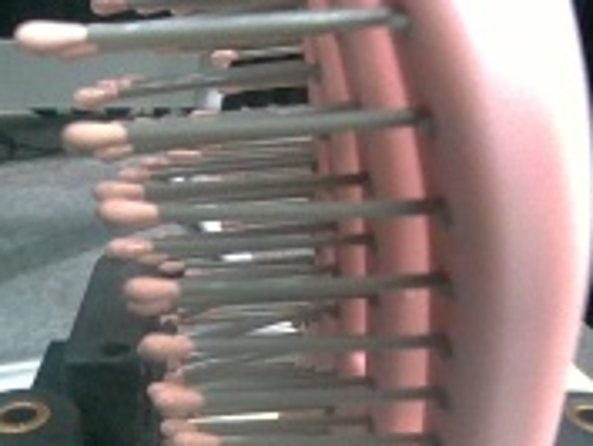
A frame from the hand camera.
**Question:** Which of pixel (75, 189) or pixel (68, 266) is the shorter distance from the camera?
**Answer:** pixel (68, 266)

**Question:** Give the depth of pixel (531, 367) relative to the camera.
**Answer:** approx. 0.06 m

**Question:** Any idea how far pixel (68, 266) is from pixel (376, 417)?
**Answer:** approx. 1.52 m

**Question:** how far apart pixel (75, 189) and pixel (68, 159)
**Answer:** approx. 0.15 m

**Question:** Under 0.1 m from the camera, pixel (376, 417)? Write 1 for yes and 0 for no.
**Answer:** 1

